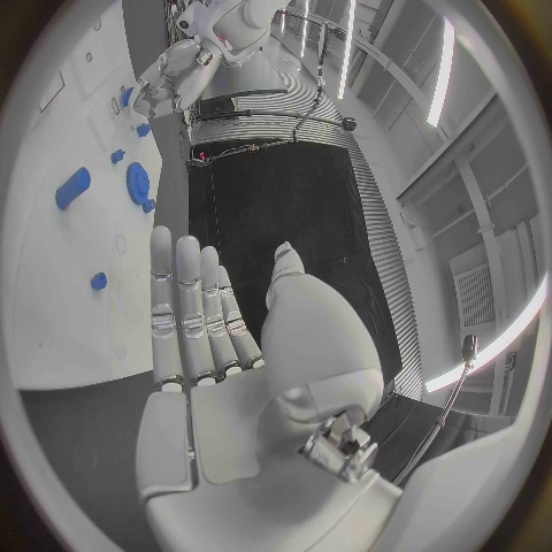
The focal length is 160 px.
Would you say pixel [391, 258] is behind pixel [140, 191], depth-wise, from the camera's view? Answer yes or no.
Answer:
Yes
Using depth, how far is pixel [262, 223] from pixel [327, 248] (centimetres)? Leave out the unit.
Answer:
48.3
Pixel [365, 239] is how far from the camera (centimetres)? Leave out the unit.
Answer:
119.2
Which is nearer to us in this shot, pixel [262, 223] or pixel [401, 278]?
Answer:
pixel [262, 223]
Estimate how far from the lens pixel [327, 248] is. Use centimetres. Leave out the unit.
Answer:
107.0
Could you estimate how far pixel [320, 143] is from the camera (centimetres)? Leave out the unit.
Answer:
111.0
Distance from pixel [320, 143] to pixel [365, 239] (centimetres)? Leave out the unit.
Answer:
77.5
